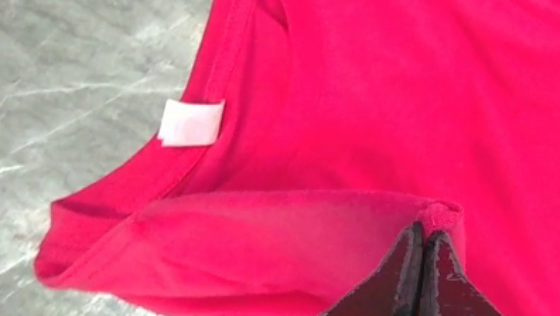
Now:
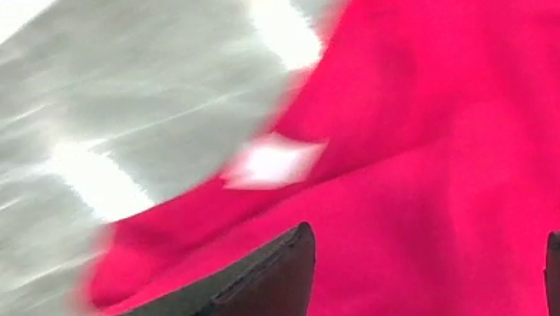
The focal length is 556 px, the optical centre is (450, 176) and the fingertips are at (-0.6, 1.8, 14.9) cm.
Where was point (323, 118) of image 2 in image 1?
[225, 79]
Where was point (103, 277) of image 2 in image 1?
[47, 252]
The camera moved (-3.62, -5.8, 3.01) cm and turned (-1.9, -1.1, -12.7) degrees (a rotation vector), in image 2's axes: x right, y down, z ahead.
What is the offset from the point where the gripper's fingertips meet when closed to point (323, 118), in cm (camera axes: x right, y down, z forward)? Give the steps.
In image 1: (225, 79)
Lens distortion: small
Corrected for the turn = (225, 79) rotated by (1.9, 1.1, 12.7) degrees = (264, 15)
Parallax in y = 15 - 118 = -103 px
Pixels from centre = 15 - 176 = -161 px
Depth = (focal length * move down - pixels from centre * move ahead) / parallax = (556 * (-5.8) - (-161) * 3.01) / (-103) = (-3224.8 - (-484.61)) / (-103) = -2740.19 / (-103) = 26.6 cm
Right of the camera = (x - centre x) * depth / focal length = (323 - 450) * 26.6 / 556 = -6.1 cm
Down from the camera = (y - centre y) * depth / focal length = (118 - 176) * 26.6 / 556 = -2.8 cm
From the fingertips = (right, down, depth) - fingertips = (-6.1, -2.8, 26.6) - (-0.6, 1.8, 14.9) = (-5.5, -4.6, 11.7) cm
Would the fingertips close on that exact spot? no
